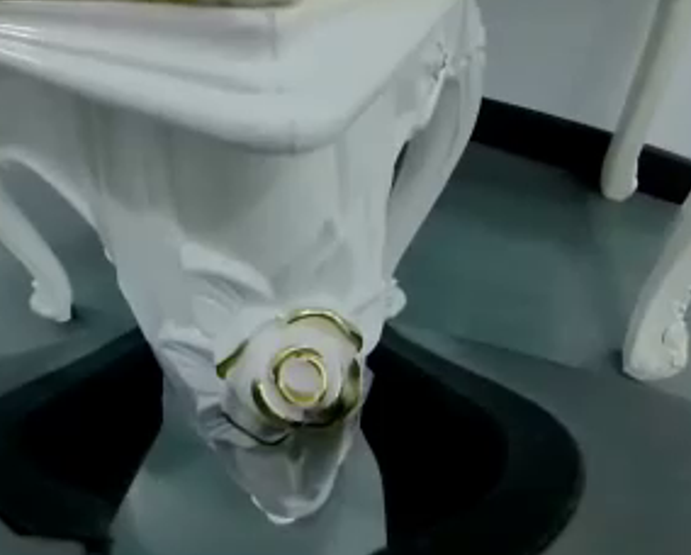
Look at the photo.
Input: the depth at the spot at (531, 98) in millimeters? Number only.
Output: 390
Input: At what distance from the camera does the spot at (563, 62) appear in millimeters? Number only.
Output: 345
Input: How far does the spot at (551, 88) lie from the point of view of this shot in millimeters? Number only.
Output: 373
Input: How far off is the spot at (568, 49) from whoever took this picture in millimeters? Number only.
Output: 333
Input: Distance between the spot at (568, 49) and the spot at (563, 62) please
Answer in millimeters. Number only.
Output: 15
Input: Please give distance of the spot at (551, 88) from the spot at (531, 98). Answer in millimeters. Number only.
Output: 26
